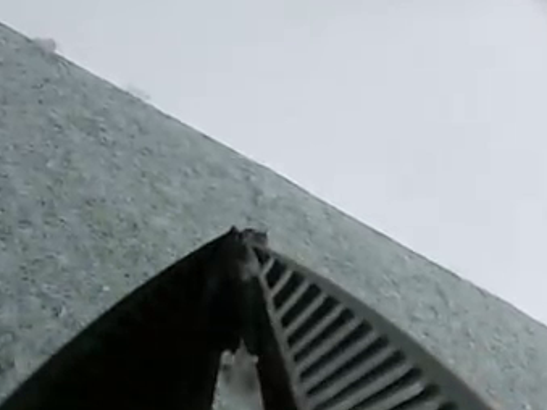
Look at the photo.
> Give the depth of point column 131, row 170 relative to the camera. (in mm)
392 millimeters.
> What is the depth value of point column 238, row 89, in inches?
18.1 inches.
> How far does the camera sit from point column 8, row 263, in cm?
29.0 centimeters.
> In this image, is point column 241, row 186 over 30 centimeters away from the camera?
Yes.
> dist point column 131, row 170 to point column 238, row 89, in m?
0.103 meters.
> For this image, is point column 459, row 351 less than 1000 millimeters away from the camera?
Yes.
